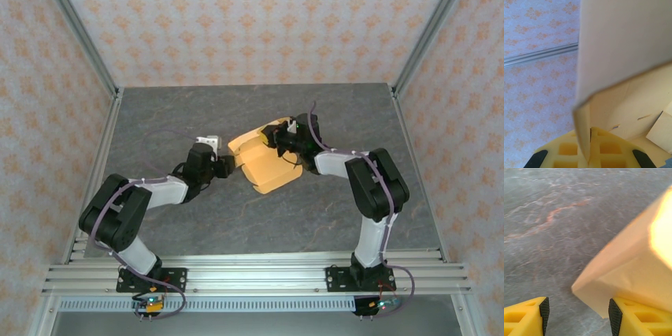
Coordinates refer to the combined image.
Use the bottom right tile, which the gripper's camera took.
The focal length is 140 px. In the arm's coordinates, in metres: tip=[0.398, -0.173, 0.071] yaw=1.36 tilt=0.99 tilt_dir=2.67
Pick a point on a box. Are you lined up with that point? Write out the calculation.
Box: pixel (632, 269)
Going straight down, the gripper lands at: (559, 310)
Gap right in the picture ~ 0.011 m
Gap up in the picture ~ 0.011 m
Picture right, in the arm's axes = (cos(yaw), sin(yaw)) = (cos(1.36), sin(1.36)) = (0.209, 0.978)
Picture up, in the arm's axes = (-sin(yaw), cos(yaw)) = (-0.978, 0.209)
Move = gap right * picture right + gap up * picture up = 0.011 * (0.209, 0.978) + 0.011 * (-0.978, 0.209) = (-0.008, 0.013) m
Target = tip + move = (0.398, -0.173) + (-0.008, 0.013) = (0.390, -0.160) m
Length of the move = sqrt((-0.008)**2 + 0.013**2) = 0.015 m
Lined up (within 0.02 m)? 0.015 < 0.02, so yes
